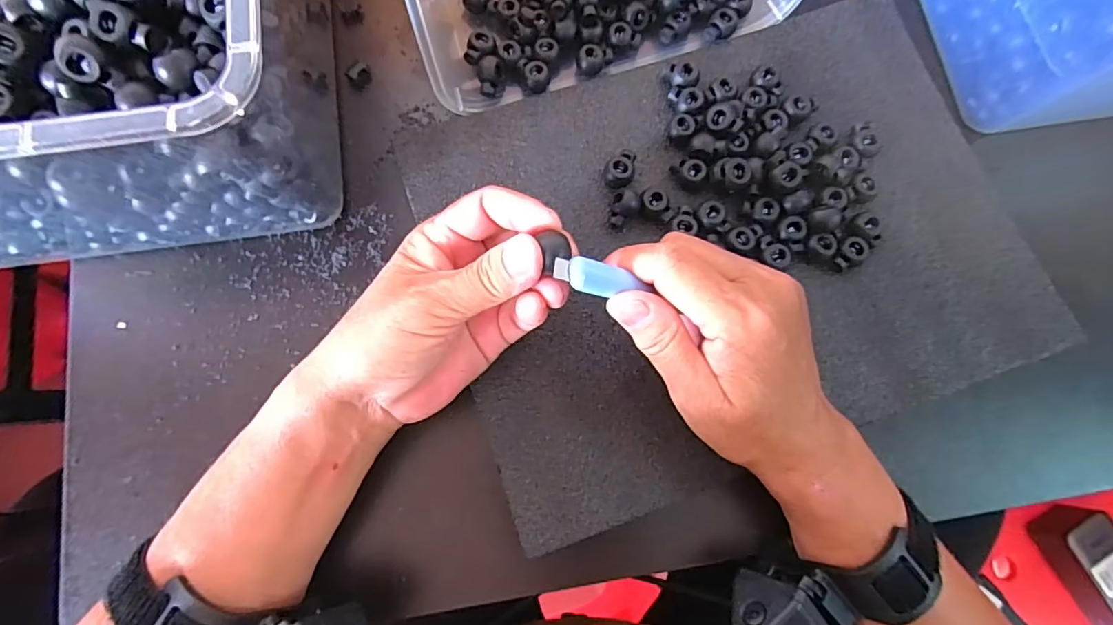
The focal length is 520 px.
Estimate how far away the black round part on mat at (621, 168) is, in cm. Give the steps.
Edge pixels: (619, 153), (619, 188)
Real size ≈ 2.1 cm
Apparent size = 188 − 153 = 35 px
Distance from the camera = focal length × real size ÷ apparent size = 520 × 2.1 ÷ 35 = 31.2 cm
